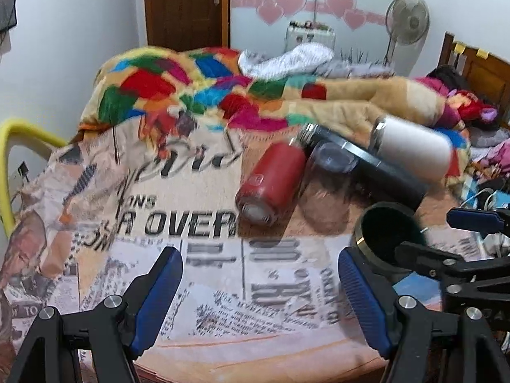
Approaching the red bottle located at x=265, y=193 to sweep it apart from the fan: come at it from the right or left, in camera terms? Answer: right
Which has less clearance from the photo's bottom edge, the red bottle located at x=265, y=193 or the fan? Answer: the red bottle
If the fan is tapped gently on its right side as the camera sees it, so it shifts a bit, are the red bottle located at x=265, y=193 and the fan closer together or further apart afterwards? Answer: closer together
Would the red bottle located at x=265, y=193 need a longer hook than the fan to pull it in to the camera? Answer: no
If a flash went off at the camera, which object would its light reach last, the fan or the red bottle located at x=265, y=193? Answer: the fan
